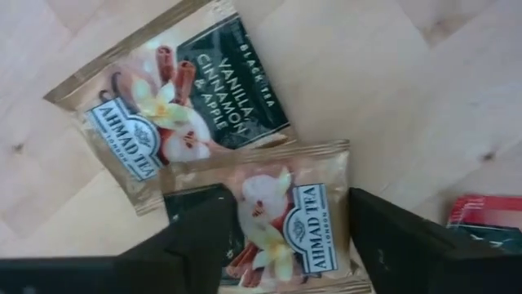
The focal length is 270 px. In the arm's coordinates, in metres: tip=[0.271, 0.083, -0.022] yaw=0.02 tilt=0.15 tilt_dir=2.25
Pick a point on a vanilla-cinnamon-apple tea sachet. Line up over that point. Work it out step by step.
Vanilla-cinnamon-apple tea sachet: pixel (285, 216)
Spot straight below the gripper: (287, 195)
Error right in the image ~ -0.001 m
Error up in the image ~ 0.002 m
Image right, in the arm's axes = (cos(yaw), sin(yaw)) = (cos(0.02), sin(0.02)) = (1.000, 0.020)
Image up, in the arm's axes = (-sin(yaw), cos(yaw)) = (-0.020, 1.000)
Move = error right * image right + error up * image up = -0.001 * (1.000, 0.020) + 0.002 * (-0.020, 1.000) = (-0.001, 0.002) m
New position = tip + move = (0.271, 0.083) + (-0.001, 0.002) = (0.270, 0.085) m
Distance to move = sqrt((-0.001)**2 + 0.002**2) = 0.002 m
Lined up before the move (within 0.02 m)? 0.002 < 0.02, so yes
